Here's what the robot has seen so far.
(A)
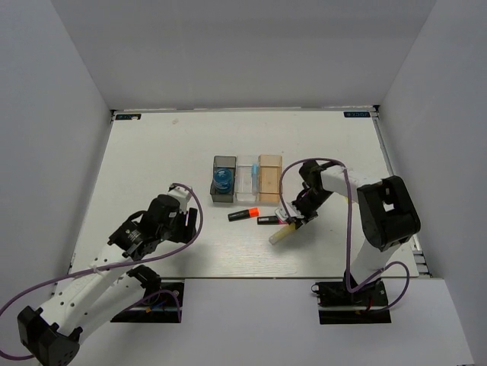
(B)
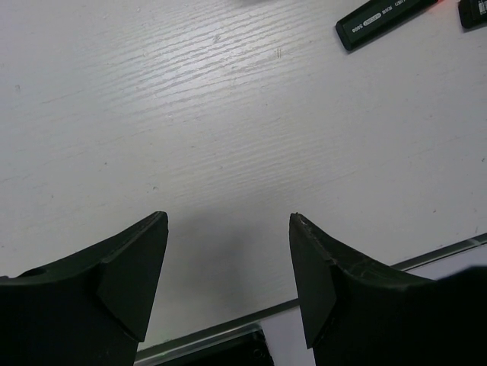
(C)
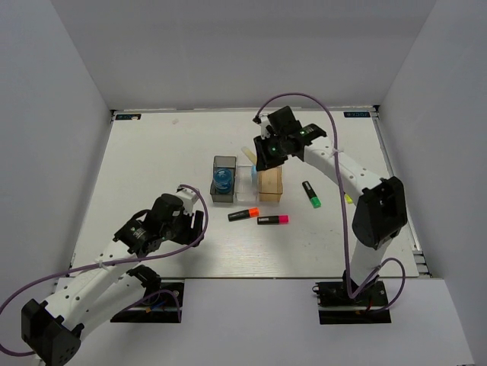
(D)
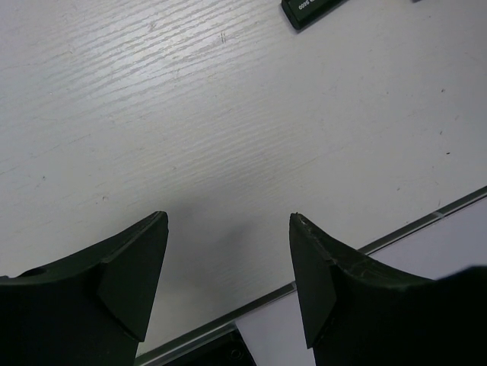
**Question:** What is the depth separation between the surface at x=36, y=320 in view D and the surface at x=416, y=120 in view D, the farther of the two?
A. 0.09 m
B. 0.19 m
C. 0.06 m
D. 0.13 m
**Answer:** B

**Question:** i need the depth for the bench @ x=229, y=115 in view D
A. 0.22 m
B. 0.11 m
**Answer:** A

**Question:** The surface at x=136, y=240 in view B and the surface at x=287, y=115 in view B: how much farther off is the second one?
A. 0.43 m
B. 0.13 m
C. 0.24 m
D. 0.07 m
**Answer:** B

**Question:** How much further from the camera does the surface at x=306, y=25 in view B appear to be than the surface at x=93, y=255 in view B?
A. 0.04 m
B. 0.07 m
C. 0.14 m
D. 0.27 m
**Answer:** C

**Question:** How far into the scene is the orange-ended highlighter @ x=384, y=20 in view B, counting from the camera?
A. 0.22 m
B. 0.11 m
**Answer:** A

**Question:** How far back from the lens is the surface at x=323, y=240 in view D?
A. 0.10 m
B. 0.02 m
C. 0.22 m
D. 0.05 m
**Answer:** A

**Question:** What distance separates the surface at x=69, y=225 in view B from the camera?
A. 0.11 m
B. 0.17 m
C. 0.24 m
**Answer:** C

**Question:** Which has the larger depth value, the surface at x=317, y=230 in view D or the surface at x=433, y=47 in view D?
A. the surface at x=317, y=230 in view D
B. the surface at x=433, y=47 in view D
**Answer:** B

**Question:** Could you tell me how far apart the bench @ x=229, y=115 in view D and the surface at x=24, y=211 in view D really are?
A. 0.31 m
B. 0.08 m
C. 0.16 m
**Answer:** C

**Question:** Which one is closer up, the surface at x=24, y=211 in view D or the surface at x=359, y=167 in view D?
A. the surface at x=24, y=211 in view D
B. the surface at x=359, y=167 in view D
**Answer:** A

